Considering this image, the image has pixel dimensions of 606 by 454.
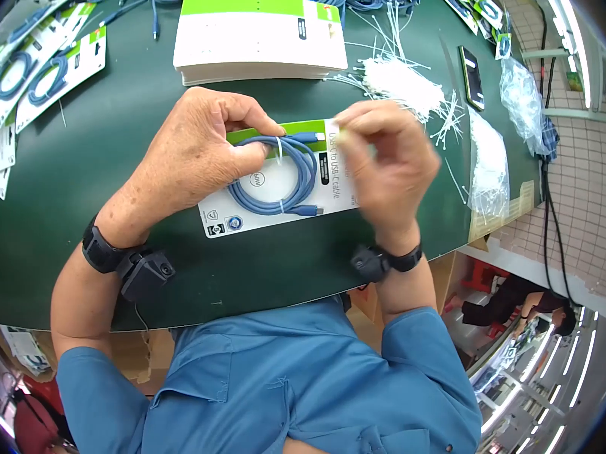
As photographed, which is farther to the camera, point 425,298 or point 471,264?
point 471,264

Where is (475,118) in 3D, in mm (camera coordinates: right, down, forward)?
(391, -240, 372)

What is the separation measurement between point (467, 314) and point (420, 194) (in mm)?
2268

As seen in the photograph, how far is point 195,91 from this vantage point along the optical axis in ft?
0.434

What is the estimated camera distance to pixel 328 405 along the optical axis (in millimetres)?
160

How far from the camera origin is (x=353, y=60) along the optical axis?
0.894 feet

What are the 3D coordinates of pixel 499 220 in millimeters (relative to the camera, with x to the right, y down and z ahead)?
(582, -16, 502)

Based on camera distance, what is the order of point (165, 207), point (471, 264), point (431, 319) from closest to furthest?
point (165, 207) → point (431, 319) → point (471, 264)

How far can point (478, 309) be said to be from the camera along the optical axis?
1.735 meters

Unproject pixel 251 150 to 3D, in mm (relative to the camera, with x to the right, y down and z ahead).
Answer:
(-40, -61, 175)

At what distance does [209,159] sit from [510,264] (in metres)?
1.583

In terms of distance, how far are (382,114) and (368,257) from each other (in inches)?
6.46

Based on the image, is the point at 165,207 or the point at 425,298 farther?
the point at 425,298

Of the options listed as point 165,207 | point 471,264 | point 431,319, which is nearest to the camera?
point 165,207

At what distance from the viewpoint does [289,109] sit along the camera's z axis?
0.873ft

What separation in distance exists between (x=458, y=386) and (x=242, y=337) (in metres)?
0.267

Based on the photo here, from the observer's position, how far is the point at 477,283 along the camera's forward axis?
63.80 inches

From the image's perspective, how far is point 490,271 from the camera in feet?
4.912

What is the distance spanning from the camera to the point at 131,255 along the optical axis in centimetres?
15.9

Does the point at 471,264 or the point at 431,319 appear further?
the point at 471,264

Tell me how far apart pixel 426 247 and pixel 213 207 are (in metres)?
0.366

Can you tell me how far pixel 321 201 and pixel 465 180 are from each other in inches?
14.31

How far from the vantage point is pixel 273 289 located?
0.995 ft
